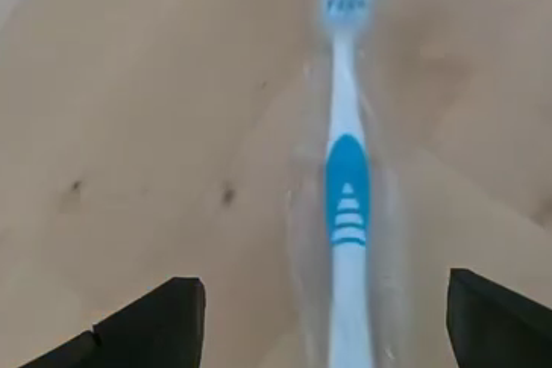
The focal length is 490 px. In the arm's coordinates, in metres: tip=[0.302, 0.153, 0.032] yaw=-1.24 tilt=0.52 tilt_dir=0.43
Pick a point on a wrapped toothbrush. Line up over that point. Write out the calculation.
Wrapped toothbrush: at (343, 226)
Spot straight below the gripper: (320, 284)
Gap right in the image ≈ 0.007 m
Gap up in the image ≈ 0.017 m
Image right, in the arm's axes = (cos(yaw), sin(yaw)) = (cos(-1.24), sin(-1.24)) = (0.325, -0.946)
Image up, in the arm's axes = (-sin(yaw), cos(yaw)) = (0.946, 0.325)
Move = gap right × image right + gap up × image up = 0.007 × (0.325, -0.946) + 0.017 × (0.946, 0.325) = (0.018, -0.001) m
Goal = tip + move = (0.302, 0.153) + (0.018, -0.001) = (0.320, 0.152) m
Distance to move = √(0.018² + (-0.001)²) = 0.018 m
Lined up to begin with (within 0.02 m)? 0.018 < 0.02, so yes
